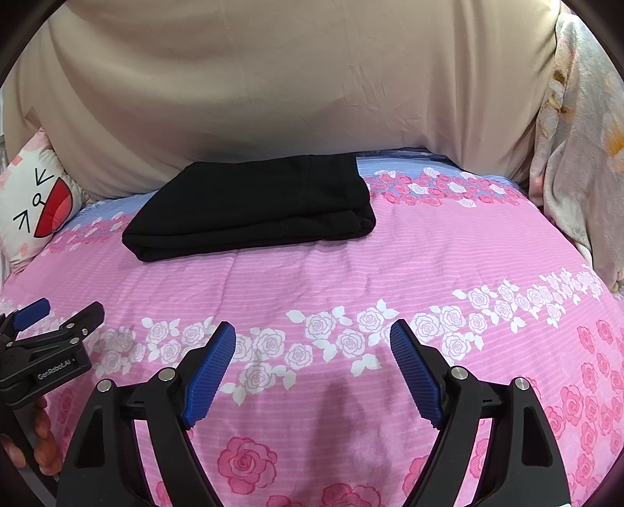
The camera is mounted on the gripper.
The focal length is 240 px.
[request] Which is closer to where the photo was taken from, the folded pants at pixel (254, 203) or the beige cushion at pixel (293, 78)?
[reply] The folded pants
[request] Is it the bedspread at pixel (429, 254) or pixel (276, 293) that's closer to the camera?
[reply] Pixel (276, 293)
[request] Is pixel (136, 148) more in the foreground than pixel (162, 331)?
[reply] No
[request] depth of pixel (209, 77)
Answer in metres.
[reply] 0.273 metres
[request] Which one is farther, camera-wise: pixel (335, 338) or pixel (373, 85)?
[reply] Pixel (373, 85)
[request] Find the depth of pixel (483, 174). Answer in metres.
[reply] 0.394 metres
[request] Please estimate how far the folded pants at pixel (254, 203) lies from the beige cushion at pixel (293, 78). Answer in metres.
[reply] 0.226 metres
